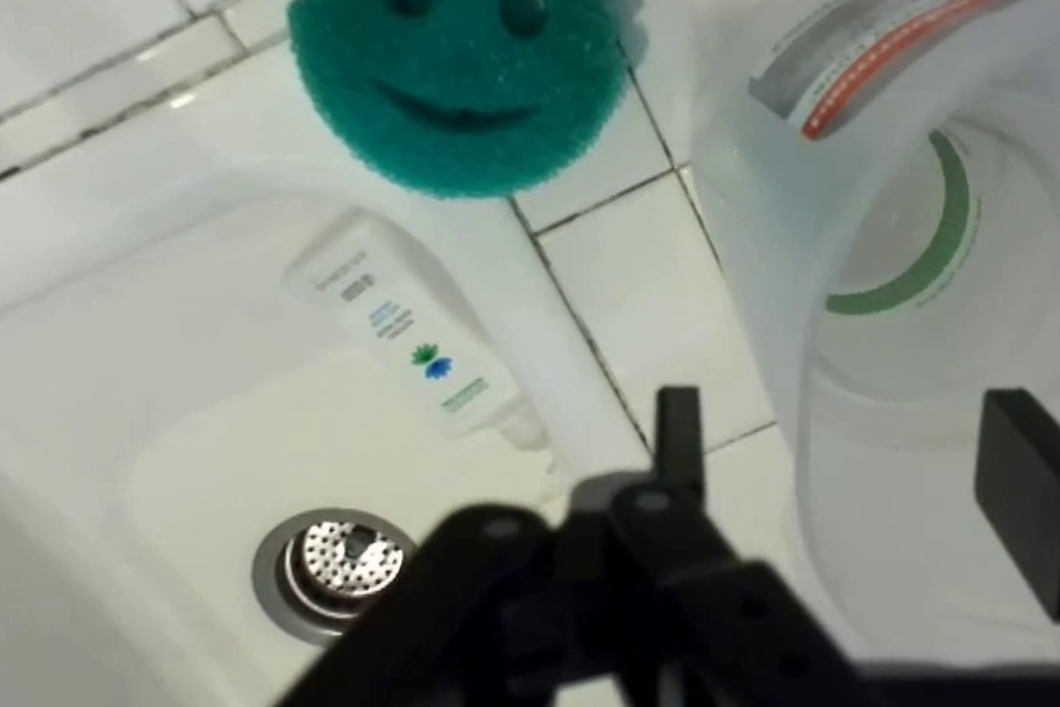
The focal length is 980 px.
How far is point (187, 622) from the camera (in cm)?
62.8
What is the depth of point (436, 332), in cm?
50.6
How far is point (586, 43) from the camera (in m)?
0.288
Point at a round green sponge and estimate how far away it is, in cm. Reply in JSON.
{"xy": [459, 50], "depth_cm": 28.4}
